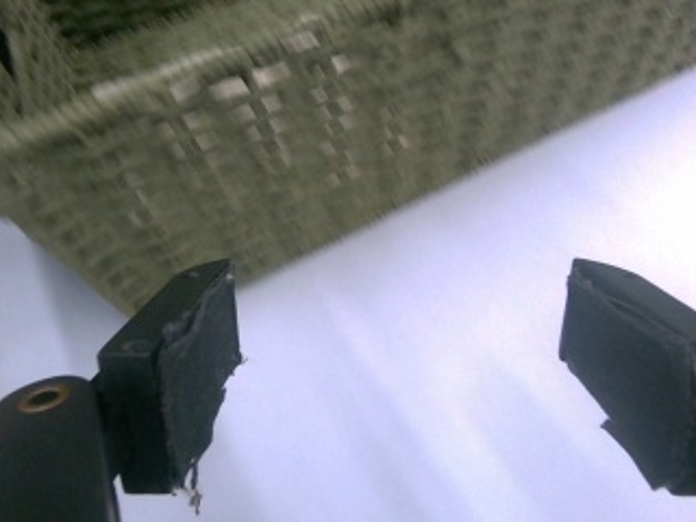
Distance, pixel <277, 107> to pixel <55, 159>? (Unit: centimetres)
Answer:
Approx. 7.1 cm.
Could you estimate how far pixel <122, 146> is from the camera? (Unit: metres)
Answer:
Approx. 0.149 m.
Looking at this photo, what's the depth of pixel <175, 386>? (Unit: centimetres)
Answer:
Approx. 7.0 cm.
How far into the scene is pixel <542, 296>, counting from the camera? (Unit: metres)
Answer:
Approx. 0.220 m.
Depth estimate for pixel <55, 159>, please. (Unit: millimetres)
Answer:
Approx. 141 mm.
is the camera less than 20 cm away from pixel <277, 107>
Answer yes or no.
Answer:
Yes.
